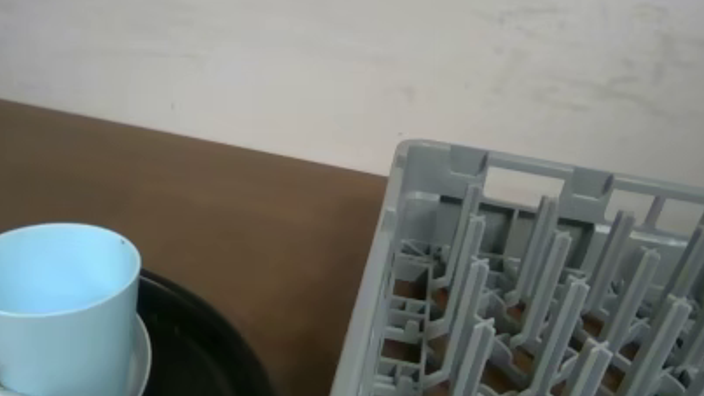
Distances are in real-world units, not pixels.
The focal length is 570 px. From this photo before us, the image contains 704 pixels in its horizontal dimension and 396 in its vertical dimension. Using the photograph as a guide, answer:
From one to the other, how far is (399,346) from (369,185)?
0.874ft

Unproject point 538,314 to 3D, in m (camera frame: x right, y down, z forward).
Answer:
(0.132, 0.083, 0.395)

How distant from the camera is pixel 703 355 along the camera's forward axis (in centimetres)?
36.4

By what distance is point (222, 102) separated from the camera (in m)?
0.648

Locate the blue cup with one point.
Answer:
[48, 302]

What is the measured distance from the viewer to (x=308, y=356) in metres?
0.361

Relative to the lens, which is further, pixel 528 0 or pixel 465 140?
pixel 465 140

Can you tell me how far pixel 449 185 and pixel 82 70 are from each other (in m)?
0.471

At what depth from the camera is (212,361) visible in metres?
0.327

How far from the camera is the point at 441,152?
44.8cm

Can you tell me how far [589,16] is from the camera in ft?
1.742

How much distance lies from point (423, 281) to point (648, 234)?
0.179m

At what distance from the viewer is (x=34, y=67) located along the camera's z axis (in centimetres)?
68.4

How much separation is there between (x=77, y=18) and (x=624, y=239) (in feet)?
1.988

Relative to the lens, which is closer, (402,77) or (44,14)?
(402,77)

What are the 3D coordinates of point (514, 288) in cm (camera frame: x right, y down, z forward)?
(12.9, 7.3, 44.8)

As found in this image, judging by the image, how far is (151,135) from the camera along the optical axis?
66.7 centimetres

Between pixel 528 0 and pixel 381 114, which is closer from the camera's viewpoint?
pixel 528 0
